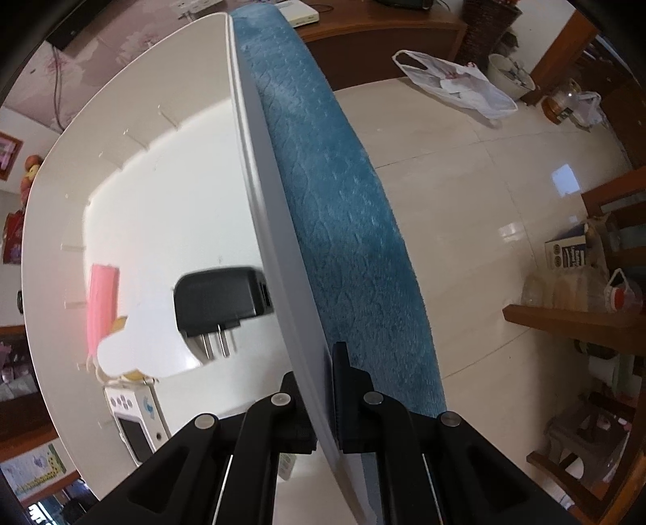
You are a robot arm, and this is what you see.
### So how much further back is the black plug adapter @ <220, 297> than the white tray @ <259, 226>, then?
The depth gap between the white tray @ <259, 226> and the farther black plug adapter @ <220, 297> is 6.2 centimetres.

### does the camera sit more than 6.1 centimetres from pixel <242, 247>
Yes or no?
Yes.

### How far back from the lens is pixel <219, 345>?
From the viewpoint of this photo, pixel <219, 345> is 14.3 centimetres away.

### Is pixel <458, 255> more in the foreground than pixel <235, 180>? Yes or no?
No.

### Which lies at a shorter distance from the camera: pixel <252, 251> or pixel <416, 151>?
From the camera's viewpoint, the closer of pixel <252, 251> and pixel <416, 151> is pixel <252, 251>.

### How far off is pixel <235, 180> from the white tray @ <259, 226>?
In the real scene, the white tray @ <259, 226> and pixel <235, 180> are separated by 10.8 centimetres, point to point.

